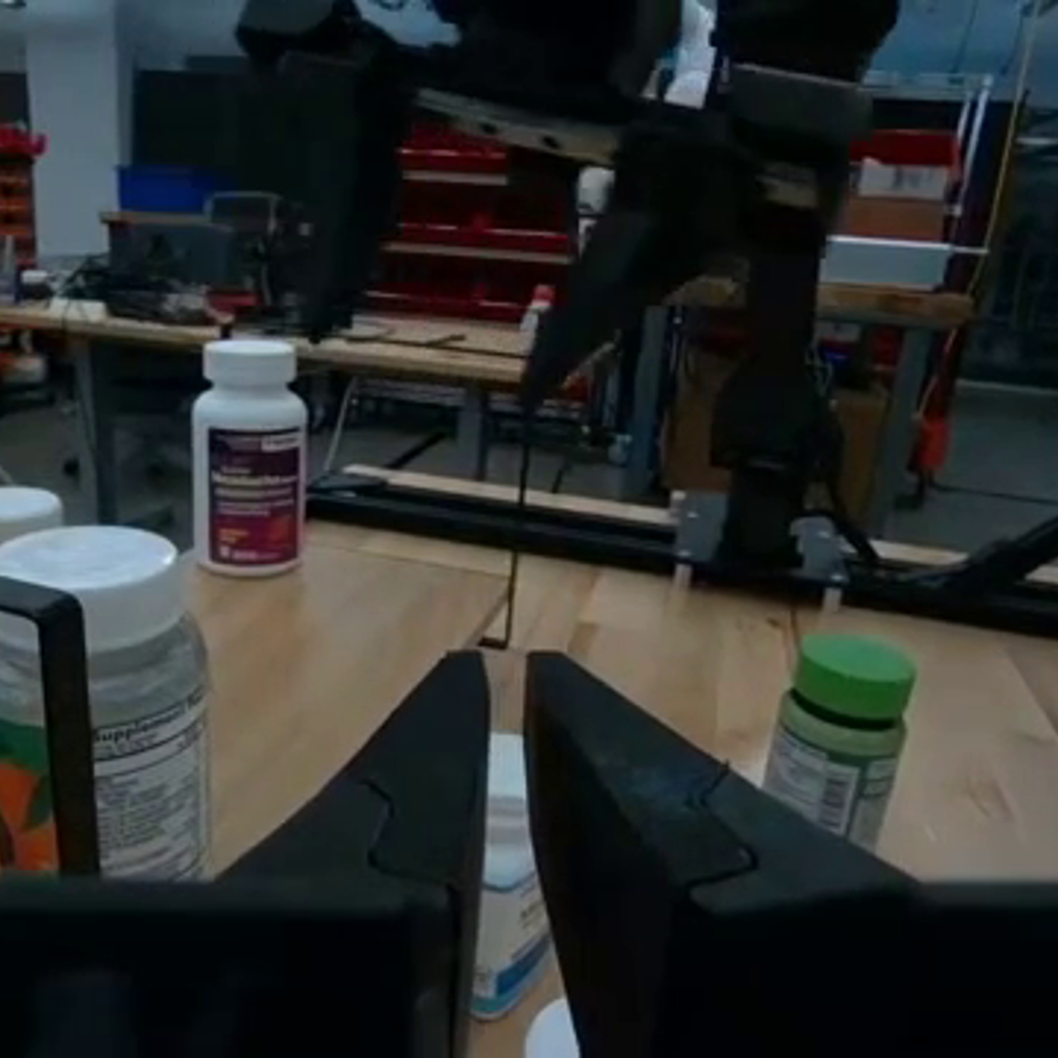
Prompt: Depth reading at the green cap?
Response: 364 mm

Prompt: Please work out how wide the green cap is.
Response: 42 mm

